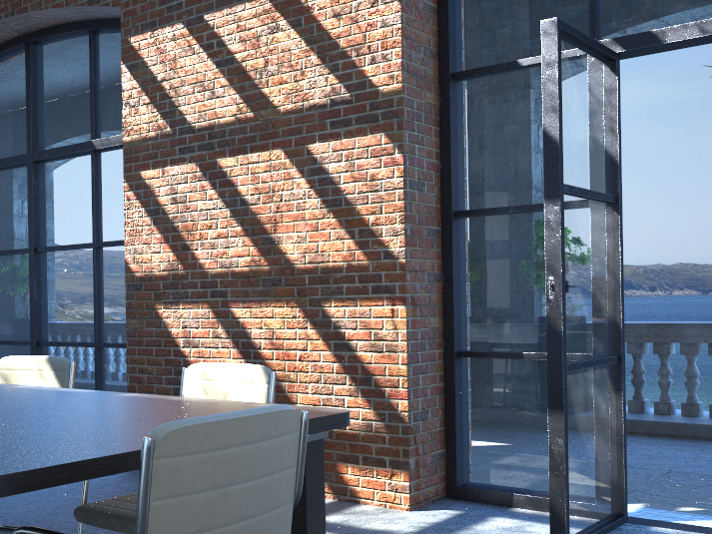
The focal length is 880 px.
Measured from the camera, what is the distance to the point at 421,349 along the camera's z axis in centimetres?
507

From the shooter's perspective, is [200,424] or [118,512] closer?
[200,424]

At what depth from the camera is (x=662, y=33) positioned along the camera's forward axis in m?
4.56

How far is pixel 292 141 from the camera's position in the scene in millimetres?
5479

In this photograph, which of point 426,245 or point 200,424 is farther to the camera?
point 426,245

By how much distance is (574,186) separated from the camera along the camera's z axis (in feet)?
13.9

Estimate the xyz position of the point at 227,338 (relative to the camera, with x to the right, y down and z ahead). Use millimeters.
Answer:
(-846, 472, 5778)

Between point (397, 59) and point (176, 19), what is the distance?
191cm

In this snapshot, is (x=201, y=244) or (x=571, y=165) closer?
(x=571, y=165)

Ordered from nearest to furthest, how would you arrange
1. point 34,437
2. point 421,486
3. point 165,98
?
point 34,437, point 421,486, point 165,98

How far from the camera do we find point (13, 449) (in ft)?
7.49

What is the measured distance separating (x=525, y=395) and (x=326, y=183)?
5.60ft

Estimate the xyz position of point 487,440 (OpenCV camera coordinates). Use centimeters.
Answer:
(77, 102, 517)

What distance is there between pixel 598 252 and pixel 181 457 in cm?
306

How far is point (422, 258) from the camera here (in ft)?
16.8

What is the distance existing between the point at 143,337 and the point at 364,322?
1955mm

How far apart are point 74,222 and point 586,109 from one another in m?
4.74

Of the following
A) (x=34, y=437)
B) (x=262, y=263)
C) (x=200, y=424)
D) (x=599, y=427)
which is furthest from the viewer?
(x=262, y=263)

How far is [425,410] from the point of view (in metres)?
5.09

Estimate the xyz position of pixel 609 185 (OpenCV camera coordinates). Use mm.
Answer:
(1321, -425, 4661)

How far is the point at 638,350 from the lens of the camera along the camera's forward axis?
8.05m

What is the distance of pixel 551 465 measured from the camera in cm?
404

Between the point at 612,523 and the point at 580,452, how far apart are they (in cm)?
50
